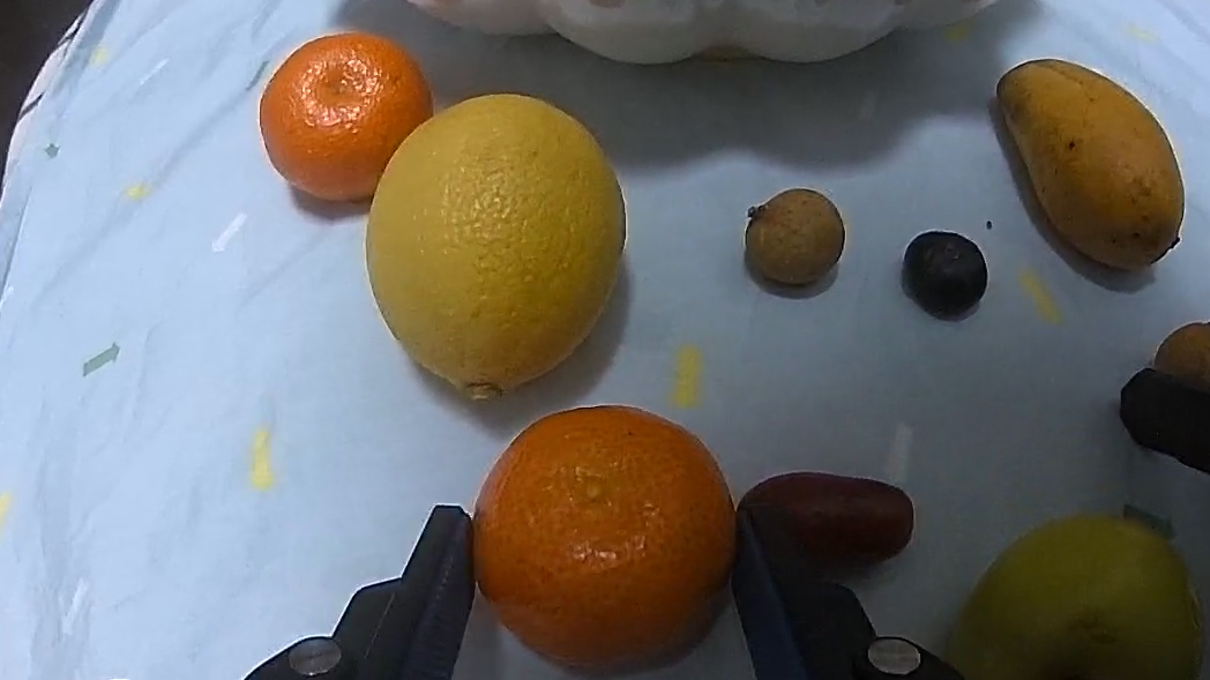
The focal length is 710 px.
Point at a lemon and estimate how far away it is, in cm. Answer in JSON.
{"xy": [498, 207], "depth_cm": 12.4}
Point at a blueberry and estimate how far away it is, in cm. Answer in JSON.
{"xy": [947, 275], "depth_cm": 15.3}
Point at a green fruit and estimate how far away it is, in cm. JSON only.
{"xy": [1088, 598], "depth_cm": 8.5}
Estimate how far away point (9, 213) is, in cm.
19.5
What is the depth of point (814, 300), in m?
0.163
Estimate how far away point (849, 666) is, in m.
0.073
